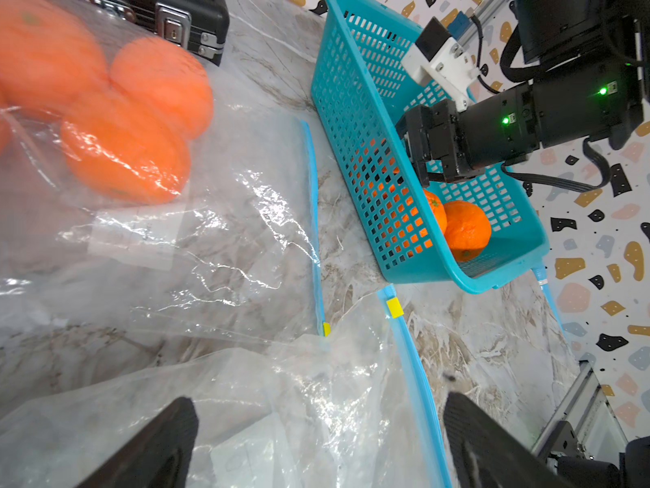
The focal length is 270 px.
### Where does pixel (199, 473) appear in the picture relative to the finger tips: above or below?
Below

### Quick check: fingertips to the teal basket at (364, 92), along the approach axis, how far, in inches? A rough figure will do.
Approximately 10 in

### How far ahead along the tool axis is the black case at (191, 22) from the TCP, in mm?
Approximately 243 mm

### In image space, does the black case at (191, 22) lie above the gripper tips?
Yes

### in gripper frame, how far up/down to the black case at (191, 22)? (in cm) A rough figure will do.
15 cm up

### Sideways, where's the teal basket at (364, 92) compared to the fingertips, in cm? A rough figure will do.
4 cm to the right

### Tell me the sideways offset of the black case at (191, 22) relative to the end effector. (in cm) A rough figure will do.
12 cm to the left

